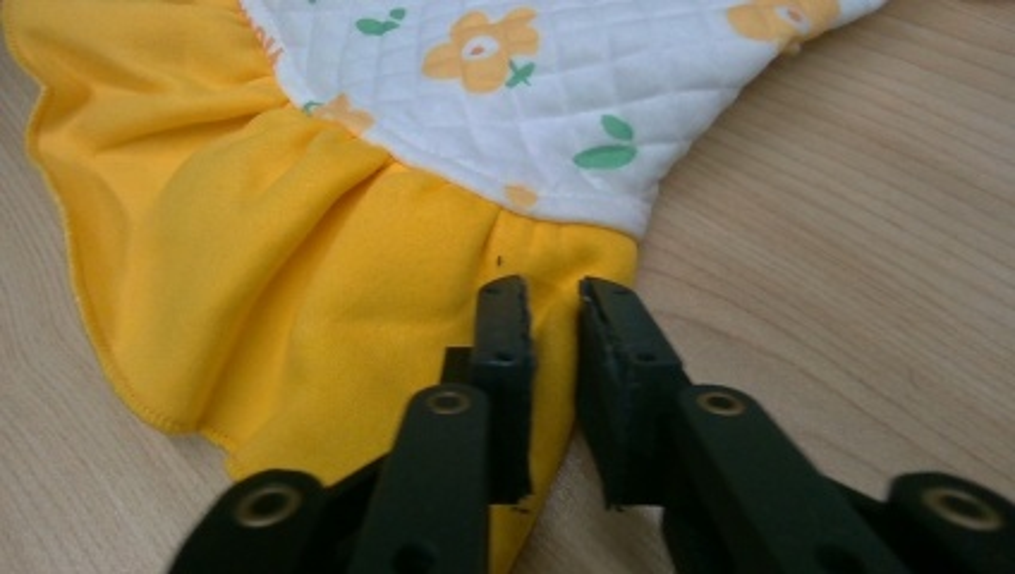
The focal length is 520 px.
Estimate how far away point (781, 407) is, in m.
0.105
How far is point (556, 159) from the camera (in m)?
0.112
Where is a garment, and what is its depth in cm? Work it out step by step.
Location: (286, 254)
Opposite edges: (174, 431), (356, 110)
Span in the image = √((356 − 174)² + (431 − 110)²) = 369 px
True span ≈ 8.0 cm
Distance from the camera = focal length × true span / span in the image = 520 × 8.0 / 369 = 11.3 cm
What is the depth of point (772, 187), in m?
0.127
